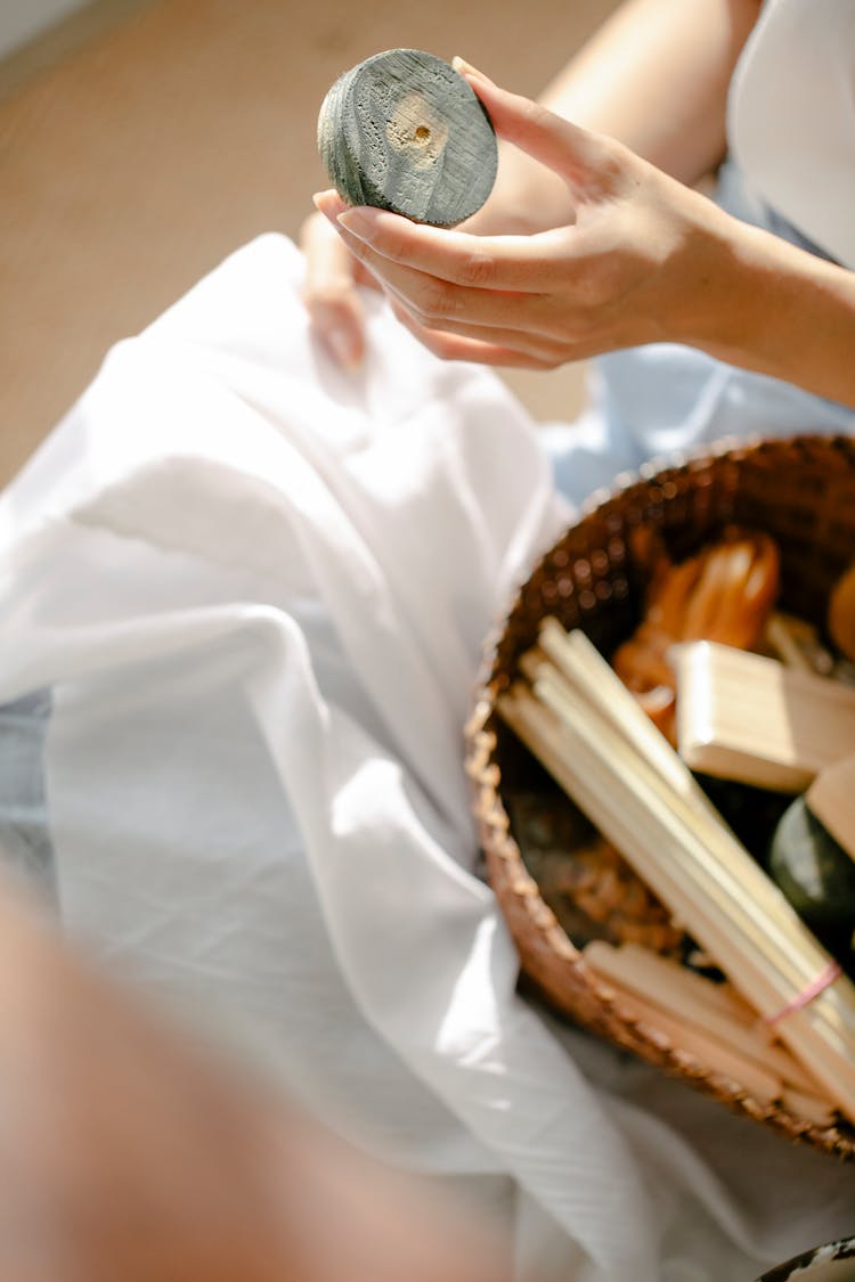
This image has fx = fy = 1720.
[request] Find the depth of the bamboo stick seen at x=667, y=766.
[reply] 73.0 cm.
[request] Find the distance between the grey painted wood disc seen at x=408, y=139 and the camera.
[reply] Its depth is about 56.7 cm.
[request] How far is the pink rubber band seen at x=807, y=993 from me, looking through this camera?
[reply] About 69.1 cm.
[request] Give the depth of the spot at x=452, y=917 relative to the camera.
[reply] Depth: 74.1 cm.
[request] Between the grey painted wood disc seen at x=408, y=139 and the pink rubber band seen at x=807, y=993, how far is it?
[reply] Roughly 36.7 cm in a straight line.
